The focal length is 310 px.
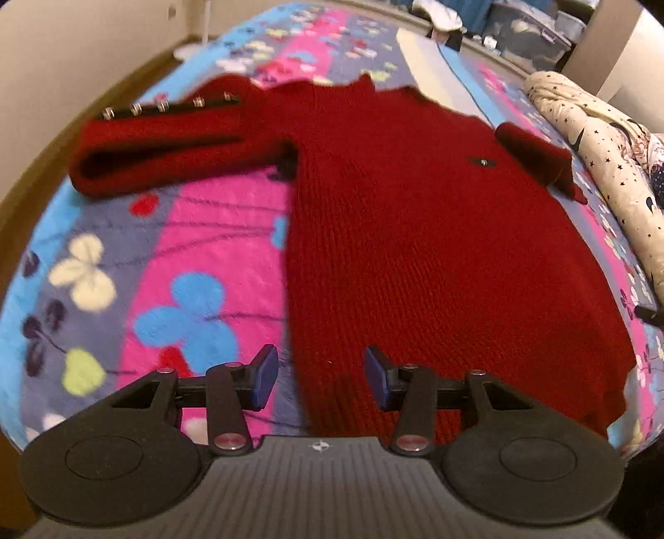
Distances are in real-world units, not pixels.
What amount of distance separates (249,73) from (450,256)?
1.335 feet

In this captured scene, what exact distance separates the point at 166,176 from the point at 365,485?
27.6cm

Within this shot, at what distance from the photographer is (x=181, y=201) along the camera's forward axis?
0.784ft

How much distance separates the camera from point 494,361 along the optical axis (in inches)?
6.83

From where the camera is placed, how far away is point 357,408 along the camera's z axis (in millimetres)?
155

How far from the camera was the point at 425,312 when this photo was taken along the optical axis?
0.624 ft

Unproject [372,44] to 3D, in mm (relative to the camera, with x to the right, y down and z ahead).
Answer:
(113, -540, 565)

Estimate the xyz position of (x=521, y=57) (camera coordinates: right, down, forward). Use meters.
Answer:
(1.011, -1.116, 1.026)

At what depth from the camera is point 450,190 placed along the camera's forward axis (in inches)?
10.60

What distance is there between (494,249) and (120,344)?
11.60 inches

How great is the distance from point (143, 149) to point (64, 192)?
110 mm

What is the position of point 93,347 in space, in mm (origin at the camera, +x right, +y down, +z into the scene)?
(-162, 50, 169)

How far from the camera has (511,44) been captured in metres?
1.345

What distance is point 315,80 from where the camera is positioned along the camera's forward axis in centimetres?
40.2

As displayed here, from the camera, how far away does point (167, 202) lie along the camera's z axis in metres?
0.237

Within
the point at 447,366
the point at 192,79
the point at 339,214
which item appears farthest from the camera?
the point at 192,79

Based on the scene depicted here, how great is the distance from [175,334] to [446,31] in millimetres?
1405

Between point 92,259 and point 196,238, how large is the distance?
95mm

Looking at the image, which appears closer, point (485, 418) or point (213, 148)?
point (485, 418)

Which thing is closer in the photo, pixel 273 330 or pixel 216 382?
pixel 216 382

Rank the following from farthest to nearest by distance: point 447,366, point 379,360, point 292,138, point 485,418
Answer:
1. point 292,138
2. point 447,366
3. point 379,360
4. point 485,418

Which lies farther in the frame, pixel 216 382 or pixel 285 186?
pixel 285 186

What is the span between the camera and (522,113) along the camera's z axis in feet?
1.658
